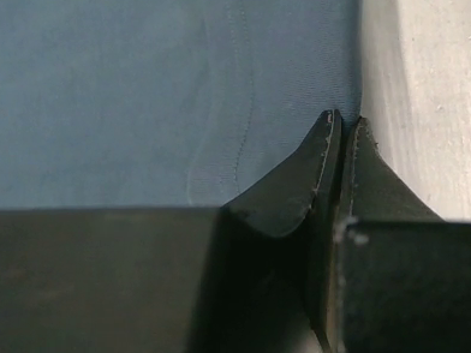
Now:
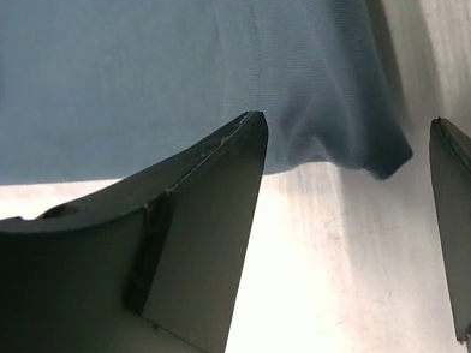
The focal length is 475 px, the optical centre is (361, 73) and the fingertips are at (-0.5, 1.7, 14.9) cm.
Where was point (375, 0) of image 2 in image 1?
[368, 26]
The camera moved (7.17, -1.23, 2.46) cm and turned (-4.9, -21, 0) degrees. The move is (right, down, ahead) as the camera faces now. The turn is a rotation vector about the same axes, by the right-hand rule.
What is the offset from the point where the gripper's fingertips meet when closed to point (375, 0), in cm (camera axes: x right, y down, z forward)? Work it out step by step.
Same point in image 1: (368, 26)
Lens distortion: small
Corrected for the turn = (368, 26) rotated by (4.9, 21, 0) degrees = (553, -21)
Shift in x = 553 − 375 = 178 px
Pixels from centre = 553 − 361 = 192 px
Depth = (focal length × move right − pixels from centre × move ahead) / shift = (475 × 7.17 − 192 × 2.46) / 178 = (3405.75 − 472.32) / 178 = 2933.43 / 178 = 16.5 cm
Right of the camera = (x − centre x) × depth / focal length = (375 − 361) × 16.5 / 475 = 0.5 cm
Down from the camera = (y − centre y) × depth / focal length = (0 − 73) × 16.5 / 475 = -2.5 cm
Offset = (right, down, depth) − fingertips = (0.5, -2.5, 16.5) − (-0.5, 1.7, 14.9) = (1.0, -4.2, 1.6) cm
Would closing now pinch that exact spot? no
